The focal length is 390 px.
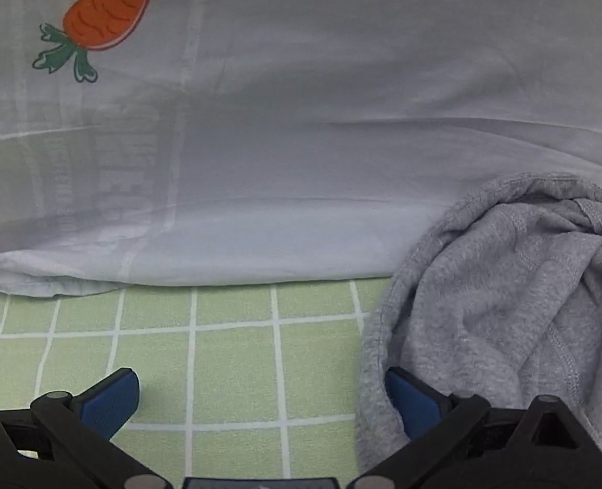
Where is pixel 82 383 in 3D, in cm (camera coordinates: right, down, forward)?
(-9.8, 6.2, 14.7)

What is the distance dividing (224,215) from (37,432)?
0.481 feet

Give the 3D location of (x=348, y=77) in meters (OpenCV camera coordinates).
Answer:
(0.023, -0.077, 0.168)

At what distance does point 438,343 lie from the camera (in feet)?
0.446

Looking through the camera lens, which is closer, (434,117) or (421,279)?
(421,279)

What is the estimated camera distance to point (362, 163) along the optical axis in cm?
20.0

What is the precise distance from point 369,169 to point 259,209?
6.2 centimetres

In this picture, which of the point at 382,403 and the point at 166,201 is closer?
the point at 382,403

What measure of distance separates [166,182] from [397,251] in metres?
0.124

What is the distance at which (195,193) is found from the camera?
0.649 ft

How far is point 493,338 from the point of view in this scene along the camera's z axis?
14.2 centimetres

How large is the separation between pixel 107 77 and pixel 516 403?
20.5cm

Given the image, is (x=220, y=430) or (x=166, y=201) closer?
(x=220, y=430)

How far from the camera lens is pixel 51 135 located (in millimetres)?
151

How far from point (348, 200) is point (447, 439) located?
0.152 metres

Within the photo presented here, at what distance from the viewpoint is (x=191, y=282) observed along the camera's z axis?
0.592 feet

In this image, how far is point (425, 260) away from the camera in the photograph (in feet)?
0.556

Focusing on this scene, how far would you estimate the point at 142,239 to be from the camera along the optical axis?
18.9 centimetres

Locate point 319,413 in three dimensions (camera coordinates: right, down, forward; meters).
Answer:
(0.009, 0.067, 0.145)

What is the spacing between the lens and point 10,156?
0.491ft
